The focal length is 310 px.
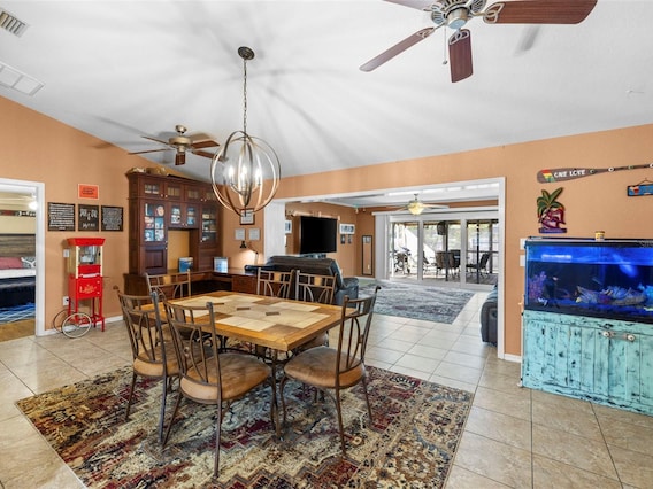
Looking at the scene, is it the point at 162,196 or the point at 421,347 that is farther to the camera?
the point at 162,196

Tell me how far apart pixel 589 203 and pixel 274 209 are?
4521 mm

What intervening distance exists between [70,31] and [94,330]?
3.73 m

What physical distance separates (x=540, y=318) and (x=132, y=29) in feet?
14.1

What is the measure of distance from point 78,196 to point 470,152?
5427 millimetres

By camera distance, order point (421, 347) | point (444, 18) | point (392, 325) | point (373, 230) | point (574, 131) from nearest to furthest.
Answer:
point (444, 18) → point (574, 131) → point (421, 347) → point (392, 325) → point (373, 230)

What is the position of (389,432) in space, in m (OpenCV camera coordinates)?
(0.43, 1.31, 2.15)

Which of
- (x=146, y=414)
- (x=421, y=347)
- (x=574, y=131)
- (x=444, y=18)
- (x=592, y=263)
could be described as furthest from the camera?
(x=421, y=347)

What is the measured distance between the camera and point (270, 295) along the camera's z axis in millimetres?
3661

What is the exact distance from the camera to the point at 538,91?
2.71 metres

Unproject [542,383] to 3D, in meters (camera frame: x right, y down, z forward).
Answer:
(1.91, 1.24, 2.81)

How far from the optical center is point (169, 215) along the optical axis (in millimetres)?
5204

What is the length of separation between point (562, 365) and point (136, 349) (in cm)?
347

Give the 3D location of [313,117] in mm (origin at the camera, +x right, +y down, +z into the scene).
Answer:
(-166, -1510, 3633)

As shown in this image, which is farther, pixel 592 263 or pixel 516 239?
pixel 516 239

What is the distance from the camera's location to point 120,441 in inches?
76.5

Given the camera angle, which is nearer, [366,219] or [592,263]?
[592,263]

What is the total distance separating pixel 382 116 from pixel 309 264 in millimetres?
2366

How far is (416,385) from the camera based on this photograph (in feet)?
9.37

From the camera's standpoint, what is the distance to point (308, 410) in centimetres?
238

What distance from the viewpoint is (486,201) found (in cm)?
826

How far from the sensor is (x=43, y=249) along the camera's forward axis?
3985mm

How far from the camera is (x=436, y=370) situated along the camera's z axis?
3.20 meters
